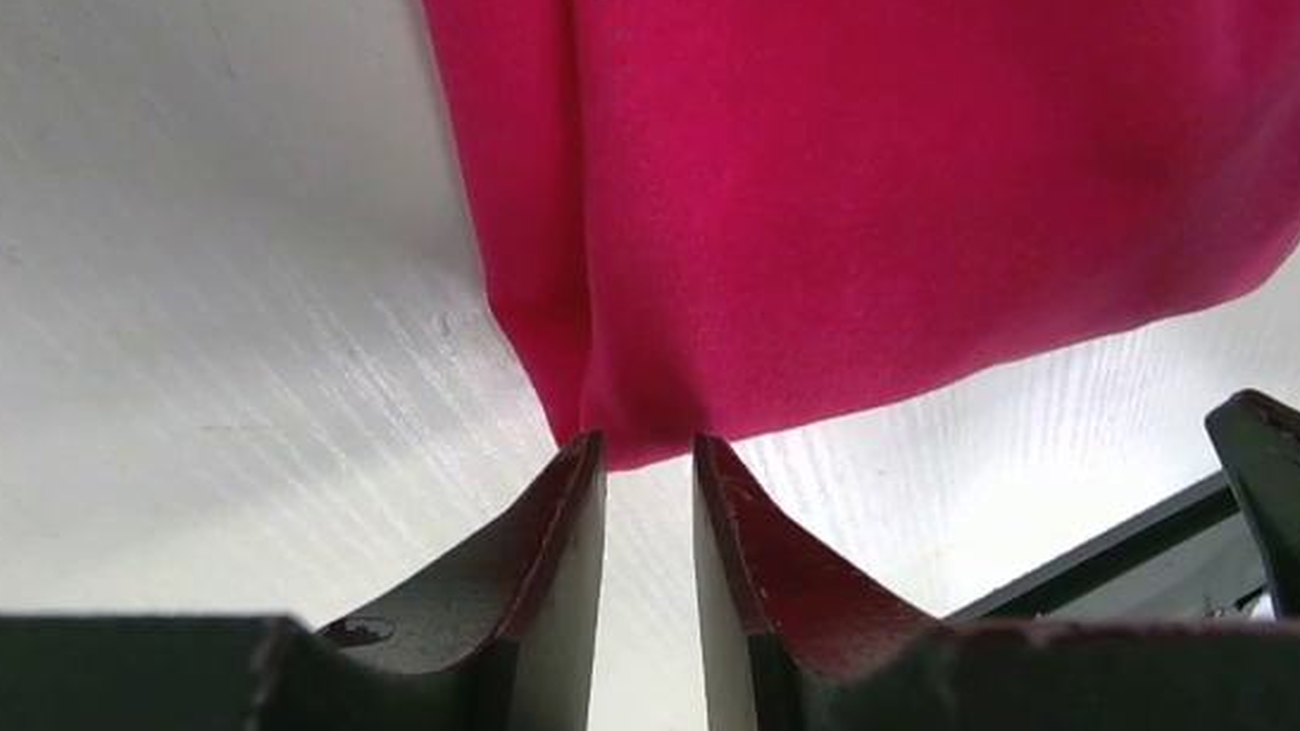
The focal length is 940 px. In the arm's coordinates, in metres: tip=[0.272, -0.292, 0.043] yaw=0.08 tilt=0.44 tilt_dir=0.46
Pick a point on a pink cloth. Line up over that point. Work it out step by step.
Pink cloth: at (870, 82)
Where the gripper would land: (640, 442)
Gap right in the image ≈ 0.035 m
Gap up in the image ≈ 0.054 m
Image right, in the arm's axes = (cos(yaw), sin(yaw)) = (cos(0.08), sin(0.08)) = (0.997, 0.080)
Image up, in the arm's axes = (-sin(yaw), cos(yaw)) = (-0.080, 0.997)
Move = gap right · image right + gap up · image up = 0.035 · (0.997, 0.080) + 0.054 · (-0.080, 0.997) = (0.031, 0.057) m
New position = tip + move = (0.272, -0.292) + (0.031, 0.057) = (0.303, -0.235) m
Distance to move = √(0.031² + 0.057²) = 0.065 m
Lined up already (within 0.02 m)? 0.065 ≥ 0.02, so no
